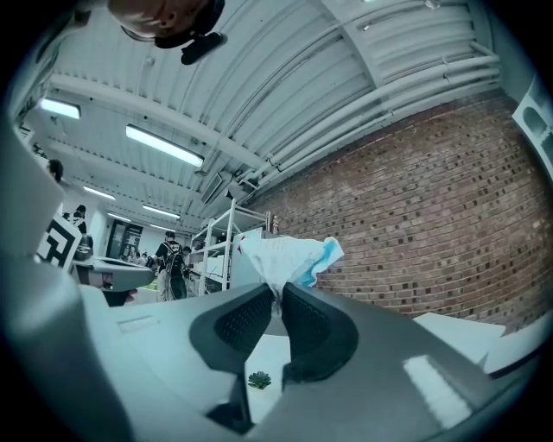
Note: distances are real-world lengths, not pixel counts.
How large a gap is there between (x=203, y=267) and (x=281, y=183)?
1.80 meters

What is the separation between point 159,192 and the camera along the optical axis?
2.71 meters

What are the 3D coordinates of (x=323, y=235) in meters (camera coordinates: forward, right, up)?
(1.257, 0.440, -0.158)

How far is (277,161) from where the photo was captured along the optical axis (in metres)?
1.58

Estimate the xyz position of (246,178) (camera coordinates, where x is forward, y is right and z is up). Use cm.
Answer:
(197.8, -51.6, 65.1)

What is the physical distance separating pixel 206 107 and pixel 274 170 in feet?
3.85

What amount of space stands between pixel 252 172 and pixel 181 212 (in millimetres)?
3309

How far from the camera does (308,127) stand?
4.749ft

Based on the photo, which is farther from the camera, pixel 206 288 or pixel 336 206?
pixel 206 288

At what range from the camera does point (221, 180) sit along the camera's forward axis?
2.05 meters

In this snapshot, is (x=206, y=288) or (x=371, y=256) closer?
(x=371, y=256)

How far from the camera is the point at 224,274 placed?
1231 mm

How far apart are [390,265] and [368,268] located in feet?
0.58

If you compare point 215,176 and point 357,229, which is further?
point 215,176

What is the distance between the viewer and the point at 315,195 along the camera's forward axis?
4.745 ft

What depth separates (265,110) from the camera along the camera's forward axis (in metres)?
1.25

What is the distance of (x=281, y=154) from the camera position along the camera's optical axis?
4.788ft

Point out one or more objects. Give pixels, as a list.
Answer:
- wad (289, 256)
